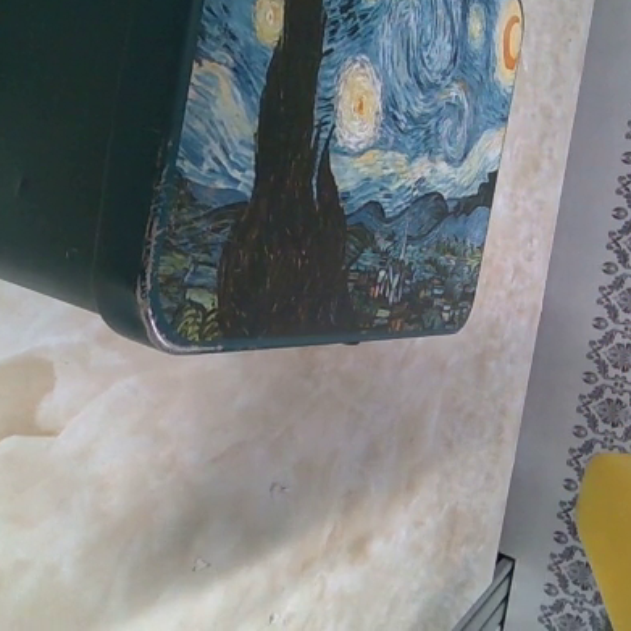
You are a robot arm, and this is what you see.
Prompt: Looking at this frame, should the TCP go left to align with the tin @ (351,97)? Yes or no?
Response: no

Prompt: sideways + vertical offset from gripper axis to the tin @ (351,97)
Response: Go 21 mm right and 37 mm up.

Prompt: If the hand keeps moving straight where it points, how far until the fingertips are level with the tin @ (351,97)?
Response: About 85 mm along the axis.

